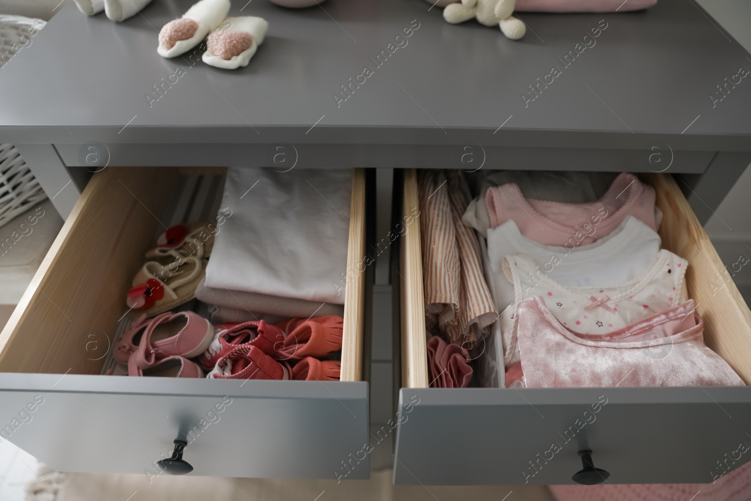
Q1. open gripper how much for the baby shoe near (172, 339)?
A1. 2.1 in

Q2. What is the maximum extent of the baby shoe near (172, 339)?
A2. 4.2 in

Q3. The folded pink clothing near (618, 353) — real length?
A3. 8.4 in

